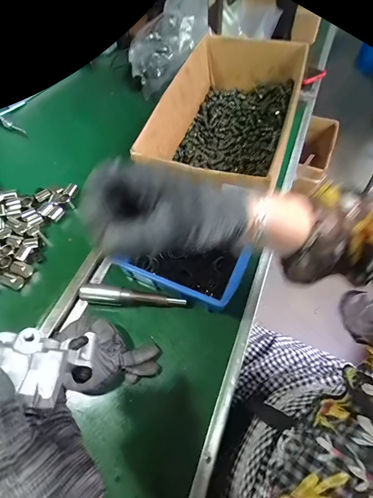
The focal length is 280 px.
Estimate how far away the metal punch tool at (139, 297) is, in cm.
44.8
